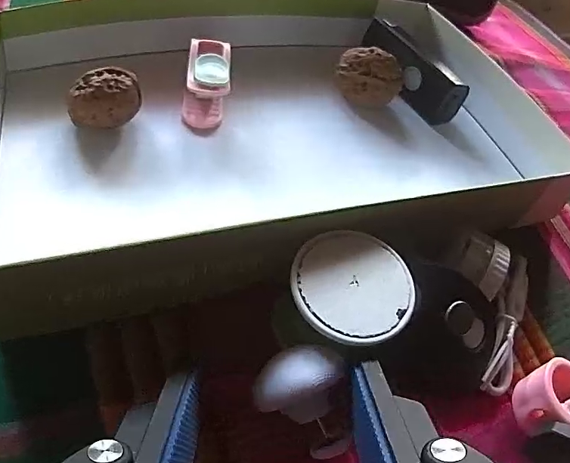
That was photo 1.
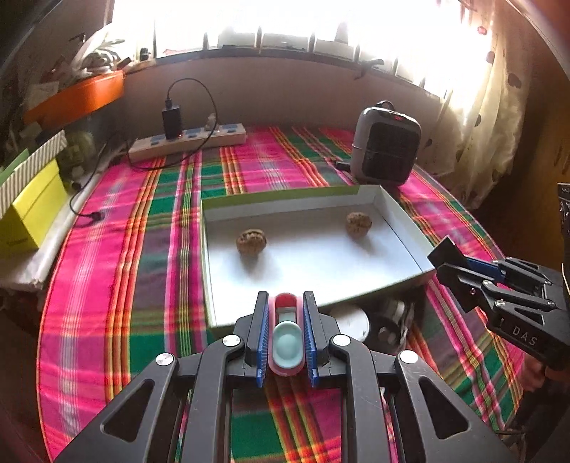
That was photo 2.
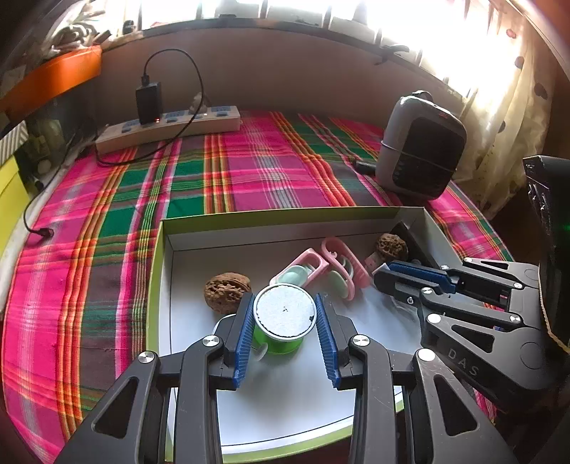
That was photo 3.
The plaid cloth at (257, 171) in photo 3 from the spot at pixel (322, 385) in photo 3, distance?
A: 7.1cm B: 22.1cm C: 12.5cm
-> B: 22.1cm
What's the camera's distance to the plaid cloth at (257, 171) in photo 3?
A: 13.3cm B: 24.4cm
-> B: 24.4cm
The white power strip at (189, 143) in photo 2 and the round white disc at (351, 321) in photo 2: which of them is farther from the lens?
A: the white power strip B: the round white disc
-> A: the white power strip
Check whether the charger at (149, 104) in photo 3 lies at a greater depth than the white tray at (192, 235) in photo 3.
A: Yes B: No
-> A: Yes
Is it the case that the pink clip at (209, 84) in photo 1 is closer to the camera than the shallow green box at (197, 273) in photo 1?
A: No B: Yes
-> A: No
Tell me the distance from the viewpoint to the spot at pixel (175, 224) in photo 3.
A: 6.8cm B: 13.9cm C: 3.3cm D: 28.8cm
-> B: 13.9cm
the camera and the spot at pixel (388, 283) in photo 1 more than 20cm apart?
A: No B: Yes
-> A: No
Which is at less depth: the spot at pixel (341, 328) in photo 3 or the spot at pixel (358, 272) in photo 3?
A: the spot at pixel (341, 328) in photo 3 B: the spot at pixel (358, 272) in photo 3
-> A: the spot at pixel (341, 328) in photo 3
